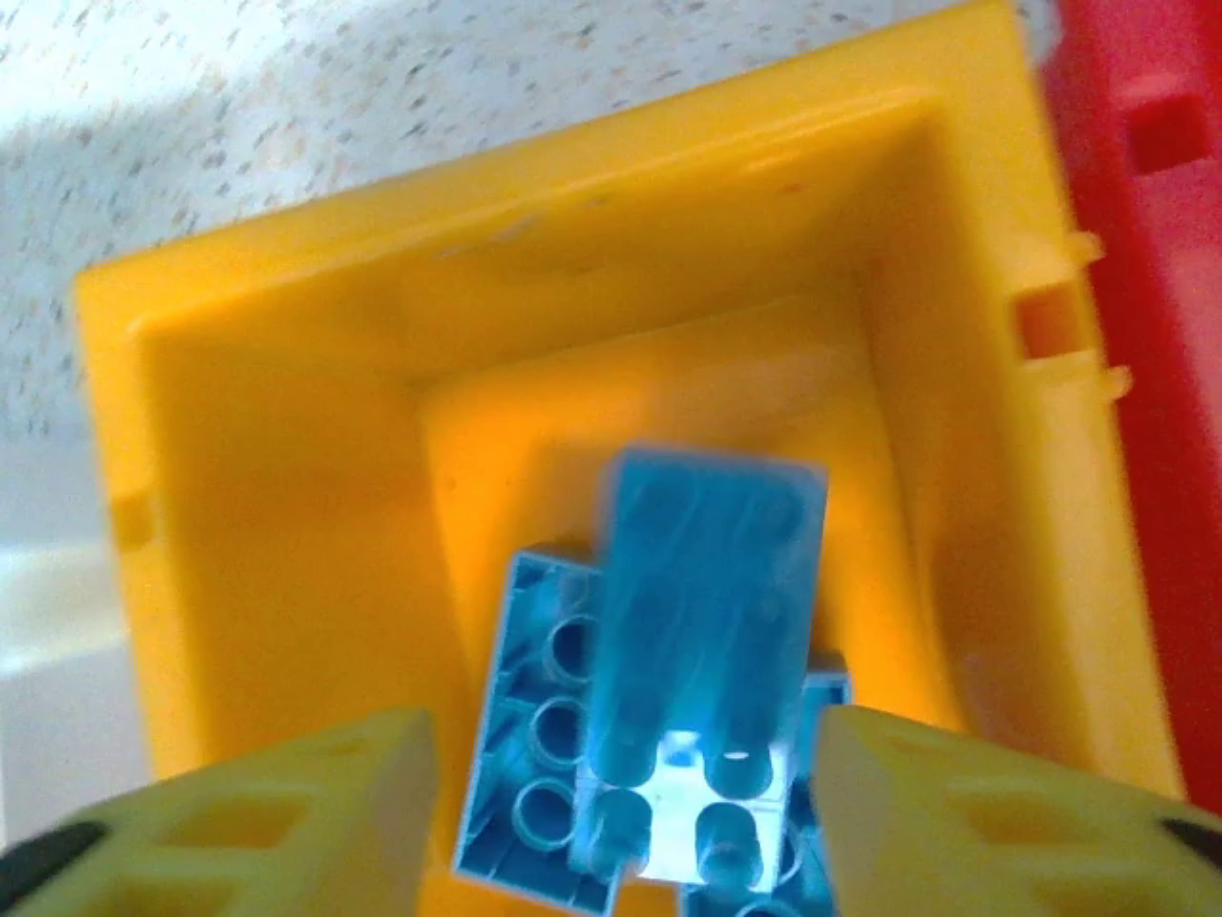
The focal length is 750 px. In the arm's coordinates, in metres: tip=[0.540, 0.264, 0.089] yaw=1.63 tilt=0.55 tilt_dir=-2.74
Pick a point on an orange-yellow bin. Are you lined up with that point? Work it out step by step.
Orange-yellow bin: at (270, 497)
Spot straight below the gripper: (657, 693)
Gap right in the image ≈ -0.060 m
Gap up in the image ≈ 0.032 m
Image right, in the arm's axes = (cos(yaw), sin(yaw)) = (cos(1.63), sin(1.63)) = (-0.059, 0.998)
Image up, in the arm's axes = (-sin(yaw), cos(yaw)) = (-0.998, -0.059)
Move = gap right × image right + gap up × image up = -0.060 × (-0.059, 0.998) + 0.032 × (-0.998, -0.059) = (-0.028, -0.062) m
Goal = tip + move = (0.540, 0.264) + (-0.028, -0.062) = (0.512, 0.202) m
Distance to move = √((-0.028)² + (-0.062)²) = 0.068 m
Lined up (within 0.02 m)? 0.068 ≥ 0.02, so no
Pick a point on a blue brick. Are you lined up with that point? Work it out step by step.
Blue brick: at (711, 575)
Spot straight below the gripper: (657, 693)
Gap right in the image ≈ 0.009 m
Gap up in the image ≈ 0.018 m
Image right, in the arm's axes = (cos(yaw), sin(yaw)) = (cos(1.63), sin(1.63)) = (-0.059, 0.998)
Image up, in the arm's axes = (-sin(yaw), cos(yaw)) = (-0.998, -0.059)
Move = gap right × image right + gap up × image up = 0.009 × (-0.059, 0.998) + 0.018 × (-0.998, -0.059) = (-0.018, 0.008) m
Goal = tip + move = (0.540, 0.264) + (-0.018, 0.008) = (0.522, 0.272) m
Distance to move = √((-0.018)² + 0.008²) = 0.01970 m
Lined up (within 0.02 m)? 0.01970 < 0.02, so yes
